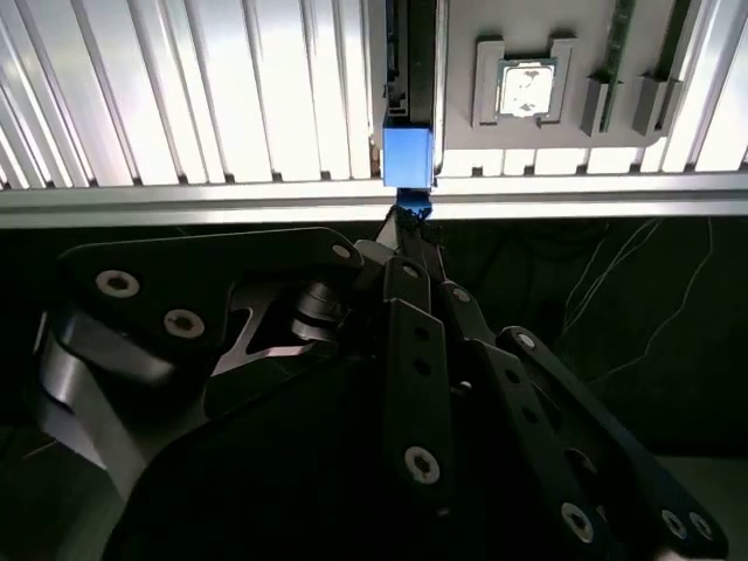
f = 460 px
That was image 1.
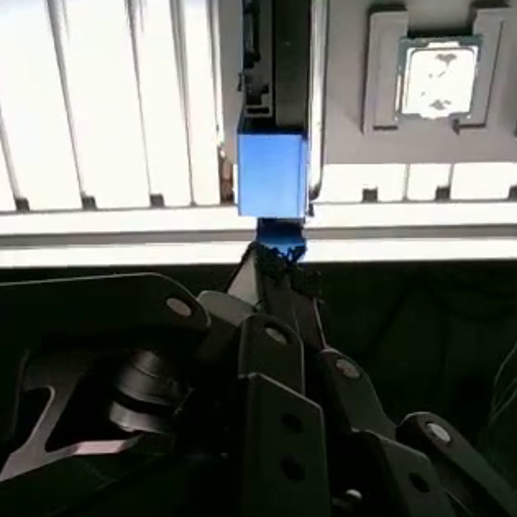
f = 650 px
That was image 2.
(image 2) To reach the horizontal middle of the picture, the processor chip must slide left.
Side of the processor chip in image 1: right.
